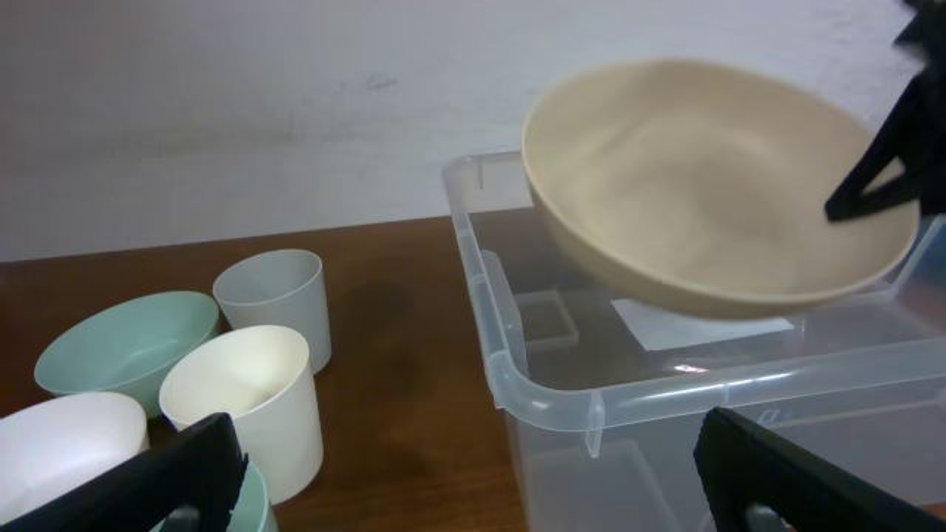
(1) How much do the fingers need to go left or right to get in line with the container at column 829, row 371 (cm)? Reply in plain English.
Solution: The sideways correction needed to align the end effector with the container at column 829, row 371 is 11.7 cm right.
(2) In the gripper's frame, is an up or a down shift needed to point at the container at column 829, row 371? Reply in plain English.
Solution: For pointing at the container at column 829, row 371, the required vertical shift in the end effector's frame is down.
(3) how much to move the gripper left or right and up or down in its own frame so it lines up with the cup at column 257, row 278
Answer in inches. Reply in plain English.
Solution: In the gripper frame, pointing the fingers straight at the cup at column 257, row 278 calls for a shift of 6.6 in left and 3.8 in down.
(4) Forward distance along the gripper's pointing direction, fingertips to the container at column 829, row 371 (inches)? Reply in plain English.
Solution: Projected onto the approach axis, the distance from the fingertips to the container at column 829, row 371 comes to 2.1 in.
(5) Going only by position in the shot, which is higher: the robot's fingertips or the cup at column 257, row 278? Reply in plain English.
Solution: The cup at column 257, row 278 is higher in the shot.
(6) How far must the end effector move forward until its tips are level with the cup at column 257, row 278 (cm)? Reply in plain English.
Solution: The forward distance from the fingertips along the tool axis to the cup at column 257, row 278 is 25.5 cm.
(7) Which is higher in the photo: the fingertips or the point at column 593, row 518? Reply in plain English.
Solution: In the photo, the fingertips appear higher than the point at column 593, row 518.
